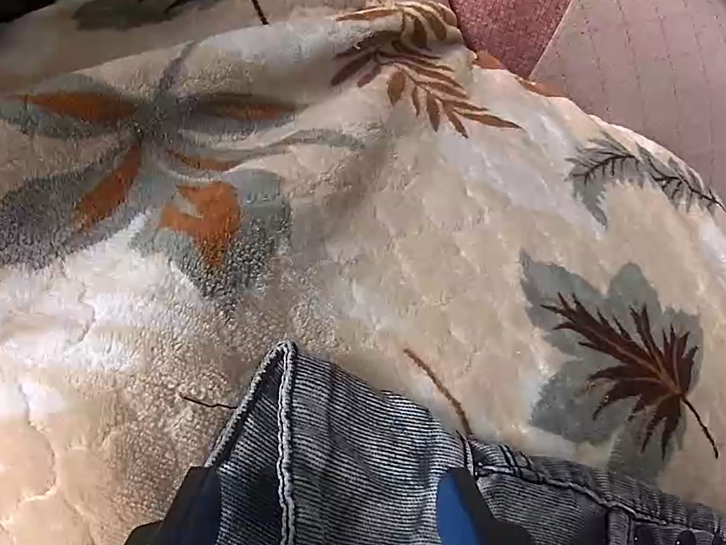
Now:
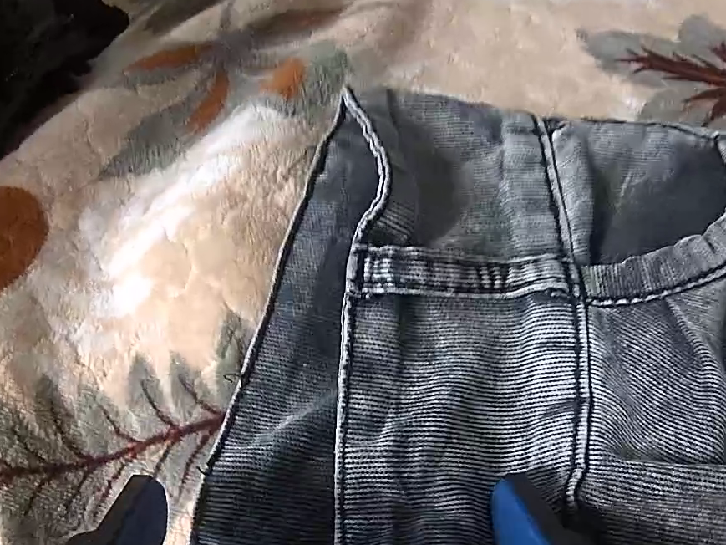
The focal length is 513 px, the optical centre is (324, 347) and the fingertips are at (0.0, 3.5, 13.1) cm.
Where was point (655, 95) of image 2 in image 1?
[565, 365]
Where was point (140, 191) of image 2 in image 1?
out of view
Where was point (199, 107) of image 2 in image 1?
[96, 189]
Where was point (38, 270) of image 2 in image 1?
out of view
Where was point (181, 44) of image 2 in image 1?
[106, 91]
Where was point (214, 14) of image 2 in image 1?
[159, 62]
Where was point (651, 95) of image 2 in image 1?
[562, 364]
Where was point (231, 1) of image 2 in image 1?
[186, 50]
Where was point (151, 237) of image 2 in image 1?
[8, 401]
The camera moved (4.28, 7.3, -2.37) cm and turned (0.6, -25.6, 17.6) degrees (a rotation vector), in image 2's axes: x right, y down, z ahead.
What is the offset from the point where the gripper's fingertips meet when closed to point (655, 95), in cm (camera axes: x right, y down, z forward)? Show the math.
Match in image 1: (565, 365)
Lens distortion: too large to triangulate
Estimated depth ≈ 16.9 cm
Right of the camera ≈ 14.4 cm
Down from the camera ≈ -11.0 cm
From the fingertips = (right, down, depth) − fingertips = (14.4, -11.0, 16.9) − (0.0, 3.5, 13.1) = (14.4, -14.5, 3.8) cm
Between the fingers? no
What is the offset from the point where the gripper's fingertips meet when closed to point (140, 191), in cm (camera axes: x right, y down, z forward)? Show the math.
Match in image 1: out of view, so can't triangulate
Estimated depth ≈ 20.2 cm
Right of the camera ≈ -7.8 cm
Down from the camera ≈ -6.6 cm
From the fingertips = (right, down, depth) − fingertips = (-7.8, -6.6, 20.2) − (0.0, 3.5, 13.1) = (-7.8, -10.1, 7.1) cm
Between the fingers? no
